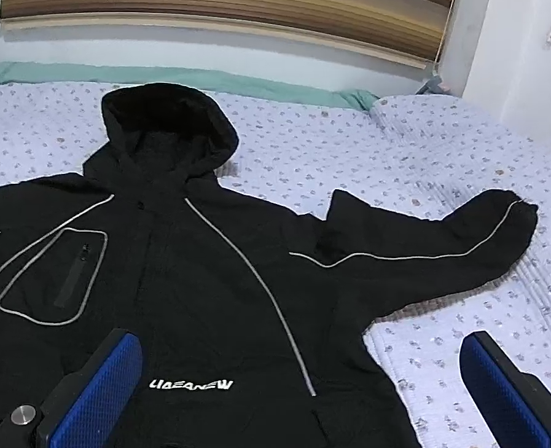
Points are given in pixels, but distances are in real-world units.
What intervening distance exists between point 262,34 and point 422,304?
857 millimetres

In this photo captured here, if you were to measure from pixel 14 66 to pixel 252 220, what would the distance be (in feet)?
3.181

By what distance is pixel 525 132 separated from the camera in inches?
36.28

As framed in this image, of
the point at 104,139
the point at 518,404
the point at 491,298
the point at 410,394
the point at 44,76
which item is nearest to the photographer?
the point at 518,404

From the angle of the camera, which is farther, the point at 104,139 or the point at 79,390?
the point at 104,139

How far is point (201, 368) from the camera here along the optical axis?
33.1 cm

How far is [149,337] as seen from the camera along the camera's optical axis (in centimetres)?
34.9

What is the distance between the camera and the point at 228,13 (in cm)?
92.4

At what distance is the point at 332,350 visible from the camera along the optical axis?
372mm

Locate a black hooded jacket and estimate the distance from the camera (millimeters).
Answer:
(182, 282), 426 millimeters

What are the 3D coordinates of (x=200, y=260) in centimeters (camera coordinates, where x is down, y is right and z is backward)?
(4.5, -9.4, -46.5)

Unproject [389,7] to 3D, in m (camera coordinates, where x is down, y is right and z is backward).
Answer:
(-0.652, 0.330, -0.958)

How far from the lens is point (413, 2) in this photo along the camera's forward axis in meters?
0.953

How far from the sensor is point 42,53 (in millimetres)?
909

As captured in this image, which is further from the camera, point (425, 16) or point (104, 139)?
point (425, 16)

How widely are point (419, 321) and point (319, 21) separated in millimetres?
886

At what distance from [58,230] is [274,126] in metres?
0.583

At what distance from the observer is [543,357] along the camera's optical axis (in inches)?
15.32
